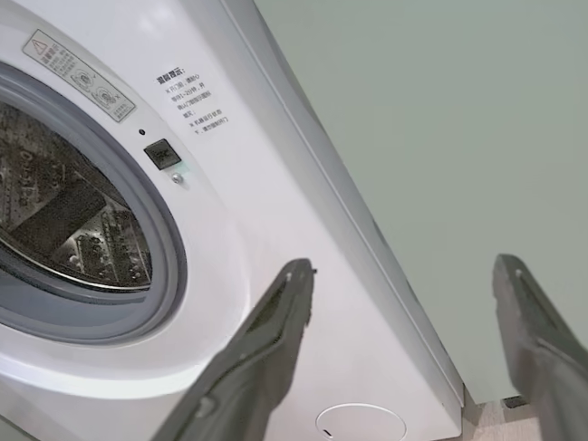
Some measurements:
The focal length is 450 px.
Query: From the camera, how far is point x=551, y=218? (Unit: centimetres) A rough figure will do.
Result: 32 cm
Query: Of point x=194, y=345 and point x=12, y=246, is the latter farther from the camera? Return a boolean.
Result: true
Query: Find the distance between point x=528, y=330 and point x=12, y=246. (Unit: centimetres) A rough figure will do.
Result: 67 cm
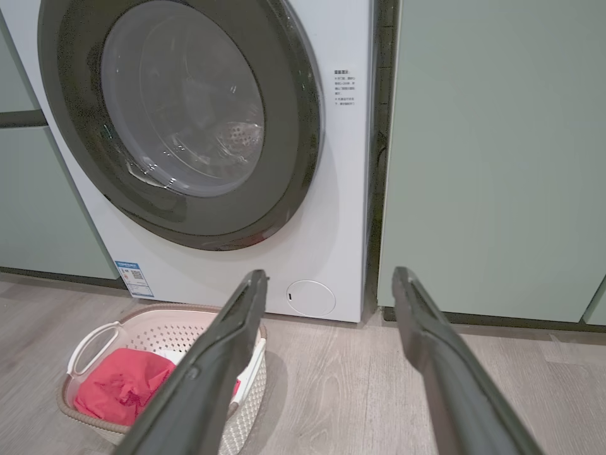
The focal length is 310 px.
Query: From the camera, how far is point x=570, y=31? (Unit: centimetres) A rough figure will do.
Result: 35 cm
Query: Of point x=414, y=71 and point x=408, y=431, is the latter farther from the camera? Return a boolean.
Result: true
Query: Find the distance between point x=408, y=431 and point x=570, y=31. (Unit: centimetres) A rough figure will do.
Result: 64 cm
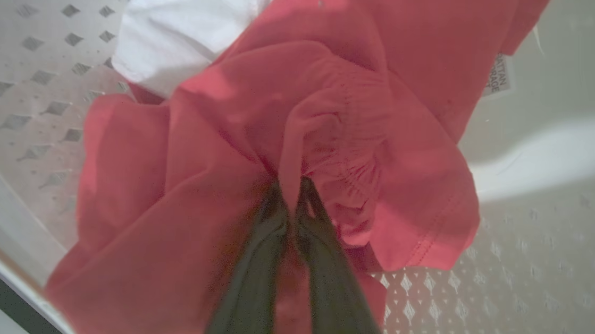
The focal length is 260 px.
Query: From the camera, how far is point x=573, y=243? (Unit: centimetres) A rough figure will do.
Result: 13 cm
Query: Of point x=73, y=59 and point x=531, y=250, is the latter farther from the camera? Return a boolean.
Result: true
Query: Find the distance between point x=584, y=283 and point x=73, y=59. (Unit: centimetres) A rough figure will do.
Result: 25 cm
